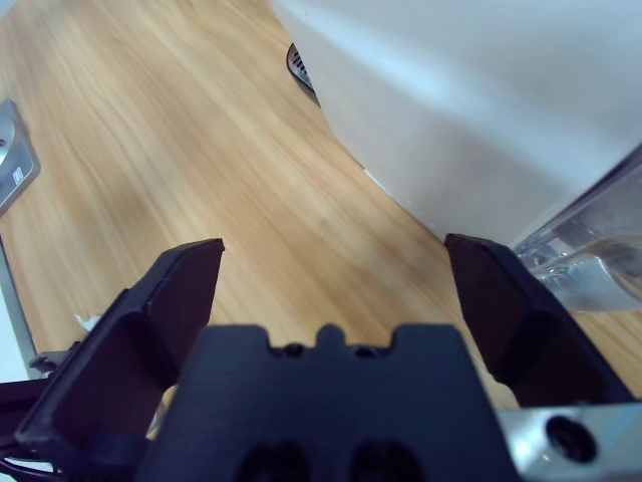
less depth (the surface at 81,46 vs the surface at 90,253) ... surface at 90,253
measured depth of the surface at 97,288 (centimetres) ... 30.5
the surface at 434,52 distance from lens (centimetres) ... 9.4
the surface at 60,173 camera distance (centimetres) ... 36.2
the surface at 84,122 distance to camera (centimetres) ... 37.1
the surface at 103,136 depth from viewpoint (centimetres) ... 35.5
